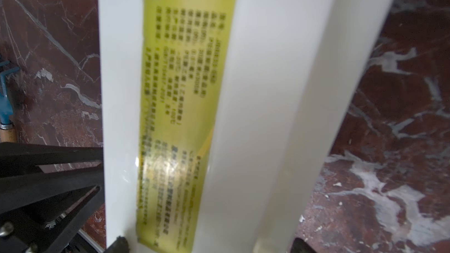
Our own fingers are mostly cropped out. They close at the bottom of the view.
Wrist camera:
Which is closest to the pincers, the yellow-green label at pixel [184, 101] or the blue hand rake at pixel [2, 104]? The yellow-green label.
